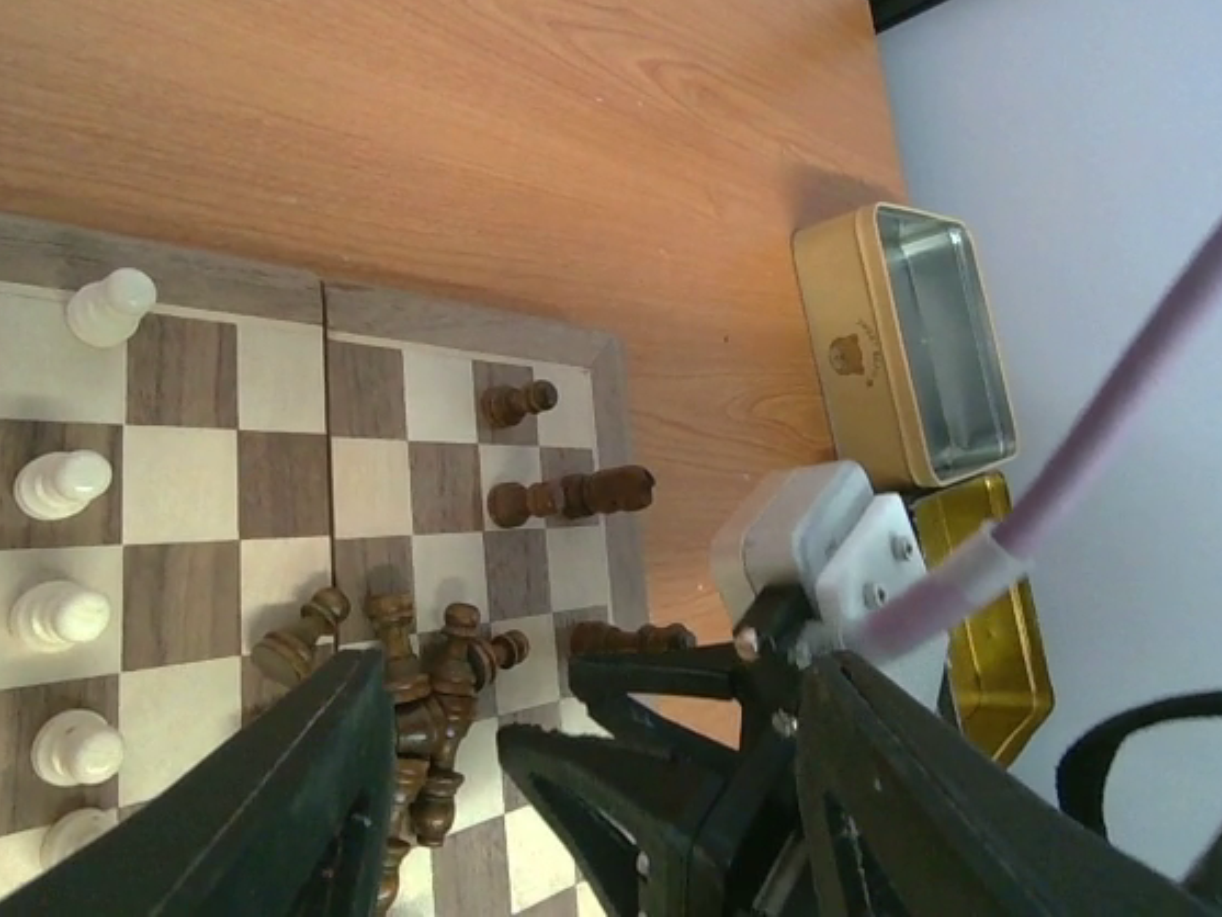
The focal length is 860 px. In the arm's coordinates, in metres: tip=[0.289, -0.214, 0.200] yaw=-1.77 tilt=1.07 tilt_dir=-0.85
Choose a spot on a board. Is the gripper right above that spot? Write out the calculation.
Board: pixel (273, 389)
Where the gripper would land: (89, 697)
Error right in the image ≈ 0.034 m
Error up in the image ≈ 0.085 m
Image right, in the arm's axes = (cos(yaw), sin(yaw)) = (cos(-1.77), sin(-1.77)) = (-0.198, -0.980)
Image up, in the arm's axes = (-sin(yaw), cos(yaw)) = (0.980, -0.198)
Move = error right × image right + error up × image up = 0.034 × (-0.198, -0.980) + 0.085 × (0.980, -0.198) = (0.077, -0.050) m
Goal = tip + move = (0.289, -0.214) + (0.077, -0.050) = (0.366, -0.264) m
Length of the move = √(0.077² + (-0.050)²) = 0.092 m
Lined up (within 0.02 m)? 0.092 ≥ 0.02, so no
